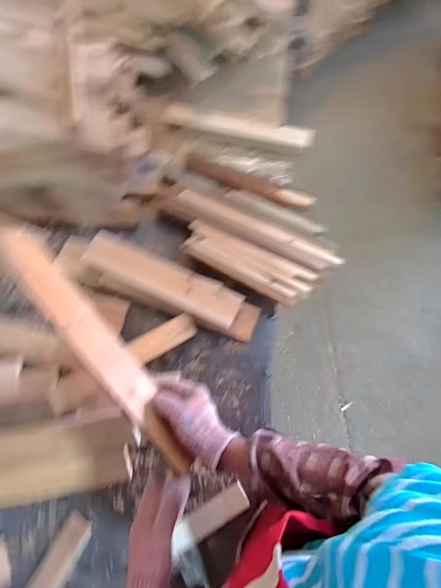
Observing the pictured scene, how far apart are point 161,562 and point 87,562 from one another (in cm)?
33.0

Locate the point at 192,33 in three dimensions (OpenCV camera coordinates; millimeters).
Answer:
(-70, -677, 805)

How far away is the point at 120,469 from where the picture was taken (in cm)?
63.9

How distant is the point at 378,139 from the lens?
1.323 metres

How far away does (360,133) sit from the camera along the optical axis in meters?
1.355

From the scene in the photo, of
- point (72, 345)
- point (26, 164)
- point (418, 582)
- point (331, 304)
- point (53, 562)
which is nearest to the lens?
point (418, 582)

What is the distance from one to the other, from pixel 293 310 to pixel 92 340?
0.987 m

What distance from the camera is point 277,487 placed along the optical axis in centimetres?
39.7

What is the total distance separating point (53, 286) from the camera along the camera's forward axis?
521 mm

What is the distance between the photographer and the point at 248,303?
0.717 meters

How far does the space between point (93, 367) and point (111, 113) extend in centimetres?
58.1

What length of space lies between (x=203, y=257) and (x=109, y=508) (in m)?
0.562

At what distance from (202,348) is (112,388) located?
271 millimetres

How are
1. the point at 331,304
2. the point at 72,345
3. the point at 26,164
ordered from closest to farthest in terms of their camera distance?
1. the point at 72,345
2. the point at 26,164
3. the point at 331,304

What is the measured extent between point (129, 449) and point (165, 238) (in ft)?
1.596

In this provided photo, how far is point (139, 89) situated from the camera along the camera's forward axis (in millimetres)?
807

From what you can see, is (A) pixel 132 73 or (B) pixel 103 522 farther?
(A) pixel 132 73

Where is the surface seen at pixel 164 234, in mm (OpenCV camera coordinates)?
(-141, -153, 805)

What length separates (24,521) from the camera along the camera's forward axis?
2.114ft

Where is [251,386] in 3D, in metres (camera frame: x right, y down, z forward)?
(0.070, 0.204, 0.692)

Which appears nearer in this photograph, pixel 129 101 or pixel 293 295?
pixel 293 295

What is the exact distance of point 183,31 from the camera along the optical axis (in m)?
0.801

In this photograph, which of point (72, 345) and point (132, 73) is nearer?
point (72, 345)
